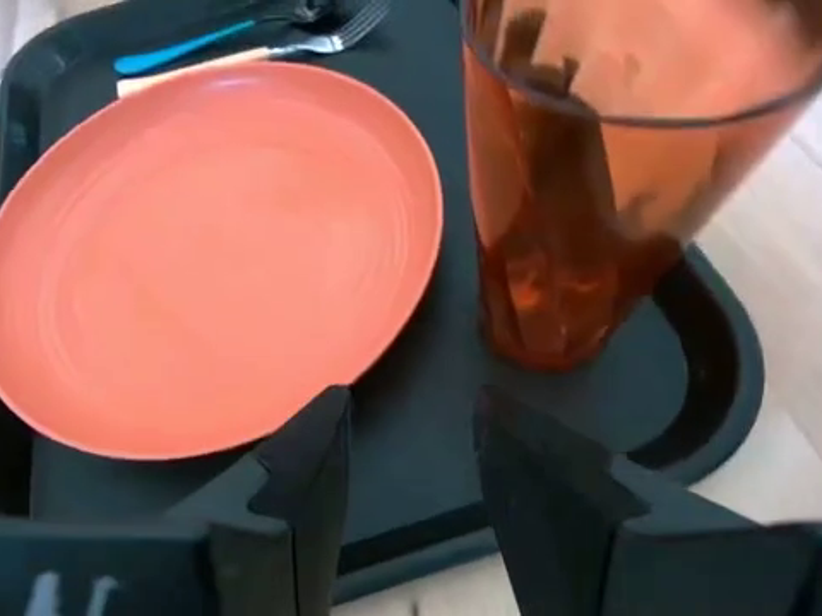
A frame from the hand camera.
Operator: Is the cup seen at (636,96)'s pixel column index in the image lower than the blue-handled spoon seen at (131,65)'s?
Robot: No
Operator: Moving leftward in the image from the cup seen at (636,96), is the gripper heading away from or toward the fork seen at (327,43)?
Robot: Toward
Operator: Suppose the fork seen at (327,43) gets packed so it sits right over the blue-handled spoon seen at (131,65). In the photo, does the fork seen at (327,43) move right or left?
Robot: Left
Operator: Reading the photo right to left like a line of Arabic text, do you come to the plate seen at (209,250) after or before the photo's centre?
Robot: After
